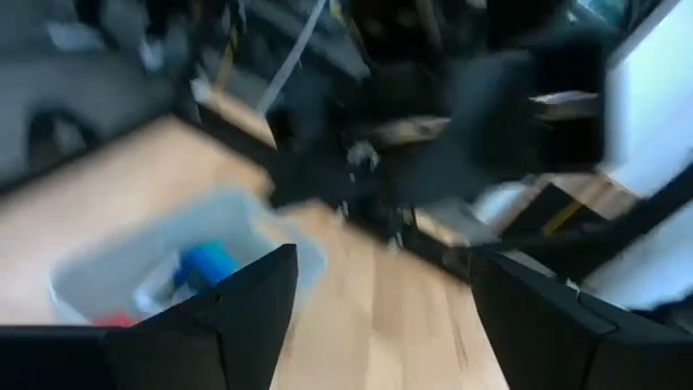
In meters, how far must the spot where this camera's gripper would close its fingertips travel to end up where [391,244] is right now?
0.506

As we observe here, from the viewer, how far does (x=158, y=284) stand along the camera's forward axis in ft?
0.980

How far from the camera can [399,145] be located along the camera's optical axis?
0.198m

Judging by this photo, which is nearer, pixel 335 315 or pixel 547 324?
pixel 547 324

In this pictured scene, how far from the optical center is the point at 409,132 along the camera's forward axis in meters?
0.196

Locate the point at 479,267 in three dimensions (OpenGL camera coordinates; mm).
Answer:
(36, -19, -98)

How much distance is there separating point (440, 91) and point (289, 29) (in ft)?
2.534

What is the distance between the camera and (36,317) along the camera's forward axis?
25.5 centimetres

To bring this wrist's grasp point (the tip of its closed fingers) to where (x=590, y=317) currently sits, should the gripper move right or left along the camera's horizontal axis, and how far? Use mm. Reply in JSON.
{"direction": "right", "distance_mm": 33}

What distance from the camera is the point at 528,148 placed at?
16.2cm

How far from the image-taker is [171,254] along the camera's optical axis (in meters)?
0.310

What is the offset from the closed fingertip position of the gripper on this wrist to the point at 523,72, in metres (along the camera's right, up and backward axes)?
(0.067, 0.076, -0.046)

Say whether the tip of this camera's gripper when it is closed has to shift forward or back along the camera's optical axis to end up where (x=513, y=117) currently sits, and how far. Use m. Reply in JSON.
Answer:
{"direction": "forward", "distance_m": 0.052}

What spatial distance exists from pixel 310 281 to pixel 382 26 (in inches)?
9.23

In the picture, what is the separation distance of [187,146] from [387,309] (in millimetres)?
366

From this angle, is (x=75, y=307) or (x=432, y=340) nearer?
(x=75, y=307)

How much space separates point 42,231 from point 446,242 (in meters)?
0.561

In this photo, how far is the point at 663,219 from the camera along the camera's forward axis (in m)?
0.541

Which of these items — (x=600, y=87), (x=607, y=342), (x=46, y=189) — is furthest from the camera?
(x=46, y=189)

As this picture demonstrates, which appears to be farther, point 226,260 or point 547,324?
point 226,260

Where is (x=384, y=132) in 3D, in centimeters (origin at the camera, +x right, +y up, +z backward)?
(2.1, 3.9, -20.5)

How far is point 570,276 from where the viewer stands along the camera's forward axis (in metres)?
0.627

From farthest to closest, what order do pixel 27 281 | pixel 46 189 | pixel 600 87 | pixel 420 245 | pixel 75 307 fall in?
pixel 420 245 → pixel 46 189 → pixel 27 281 → pixel 75 307 → pixel 600 87

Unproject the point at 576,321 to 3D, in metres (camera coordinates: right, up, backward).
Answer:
(0.040, -0.022, -0.062)

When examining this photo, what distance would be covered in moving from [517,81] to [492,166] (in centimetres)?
3.9

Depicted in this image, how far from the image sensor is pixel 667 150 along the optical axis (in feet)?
7.860

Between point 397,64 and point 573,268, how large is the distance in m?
0.595
